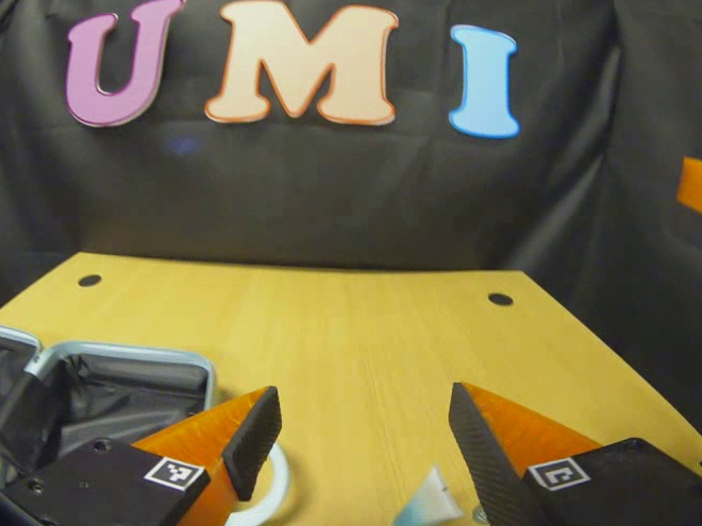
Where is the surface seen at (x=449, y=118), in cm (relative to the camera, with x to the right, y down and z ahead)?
(18.8, -31.6, 58.2)

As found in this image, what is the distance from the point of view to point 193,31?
0.438 meters

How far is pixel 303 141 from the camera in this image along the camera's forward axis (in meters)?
0.579

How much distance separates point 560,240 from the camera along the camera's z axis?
71.5cm

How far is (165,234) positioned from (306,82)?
0.446 metres

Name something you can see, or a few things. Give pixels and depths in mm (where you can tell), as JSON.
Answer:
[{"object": "wooden desk", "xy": [326, 326], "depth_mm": 507}, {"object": "small suitcase", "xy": [60, 385]}, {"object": "white loop handle", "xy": [271, 499]}]

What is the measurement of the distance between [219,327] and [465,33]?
759 millimetres

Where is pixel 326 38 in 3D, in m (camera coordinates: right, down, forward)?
(-0.052, -0.458, 0.488)

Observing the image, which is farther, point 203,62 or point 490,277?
point 490,277

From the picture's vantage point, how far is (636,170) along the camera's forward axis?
54.8 centimetres

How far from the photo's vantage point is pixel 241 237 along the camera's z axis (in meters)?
0.660

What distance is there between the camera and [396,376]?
1.335ft

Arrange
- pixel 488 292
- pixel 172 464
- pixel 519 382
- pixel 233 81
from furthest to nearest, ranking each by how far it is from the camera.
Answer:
1. pixel 488 292
2. pixel 233 81
3. pixel 519 382
4. pixel 172 464

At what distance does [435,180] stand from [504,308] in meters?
0.313

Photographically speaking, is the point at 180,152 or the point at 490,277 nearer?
the point at 180,152

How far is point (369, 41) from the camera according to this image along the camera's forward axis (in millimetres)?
498

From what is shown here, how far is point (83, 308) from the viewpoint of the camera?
45.5cm

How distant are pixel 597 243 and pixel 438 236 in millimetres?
421
